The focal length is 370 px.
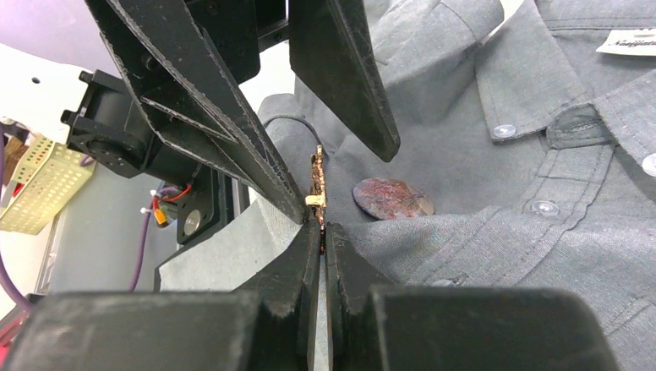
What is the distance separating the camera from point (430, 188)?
0.792 ft

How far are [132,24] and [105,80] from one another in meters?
0.312

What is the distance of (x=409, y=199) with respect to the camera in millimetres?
207

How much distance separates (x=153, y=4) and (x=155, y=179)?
1.650ft

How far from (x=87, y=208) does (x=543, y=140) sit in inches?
31.06

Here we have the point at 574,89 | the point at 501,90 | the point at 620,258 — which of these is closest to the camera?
the point at 620,258

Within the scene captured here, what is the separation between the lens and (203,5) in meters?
0.144

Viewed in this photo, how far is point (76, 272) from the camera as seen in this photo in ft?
2.060

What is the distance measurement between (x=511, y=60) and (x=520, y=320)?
0.235 meters

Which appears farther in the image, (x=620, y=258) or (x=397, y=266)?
(x=397, y=266)

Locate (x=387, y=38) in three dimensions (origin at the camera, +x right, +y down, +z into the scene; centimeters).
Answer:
(5.4, -13.4, 33.3)

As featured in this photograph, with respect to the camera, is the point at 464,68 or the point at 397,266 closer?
the point at 397,266

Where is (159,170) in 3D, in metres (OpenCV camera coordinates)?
(-0.196, -0.018, 0.425)

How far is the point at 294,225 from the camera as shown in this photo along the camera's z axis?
0.655 feet

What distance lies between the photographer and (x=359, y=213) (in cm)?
19.9

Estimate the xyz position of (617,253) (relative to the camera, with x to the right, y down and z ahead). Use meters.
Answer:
(0.117, 0.028, 0.146)

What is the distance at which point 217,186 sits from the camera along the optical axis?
42.9 cm

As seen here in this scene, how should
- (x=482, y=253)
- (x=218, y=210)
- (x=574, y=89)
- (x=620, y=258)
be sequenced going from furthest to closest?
(x=218, y=210), (x=574, y=89), (x=482, y=253), (x=620, y=258)

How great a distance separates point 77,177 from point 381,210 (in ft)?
2.556

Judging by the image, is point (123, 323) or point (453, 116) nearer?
point (123, 323)

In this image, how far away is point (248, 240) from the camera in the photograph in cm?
35.9

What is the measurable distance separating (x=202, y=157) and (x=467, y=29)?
6.95 inches

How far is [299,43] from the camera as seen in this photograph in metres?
0.167
